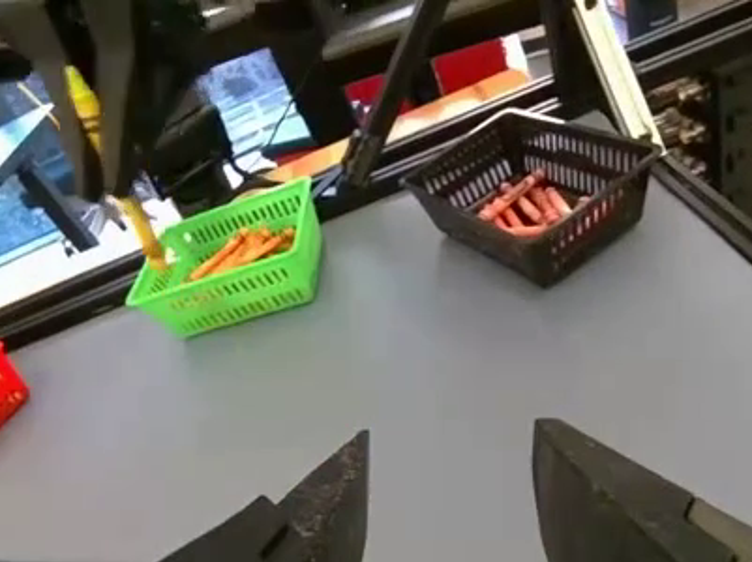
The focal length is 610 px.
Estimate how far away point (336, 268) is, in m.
0.509
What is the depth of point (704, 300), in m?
0.346
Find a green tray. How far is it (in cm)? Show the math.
Location: (201, 306)
Opposite edges: (128, 299), (319, 235)
Apparent size = √((319 - 128)² + (299 - 235)²) = 201 px
Real size ≈ 16.3 cm
Distance = focal length × real size / apparent size = 610 × 16.3 / 201 = 49.5 cm
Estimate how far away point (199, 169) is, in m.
0.541
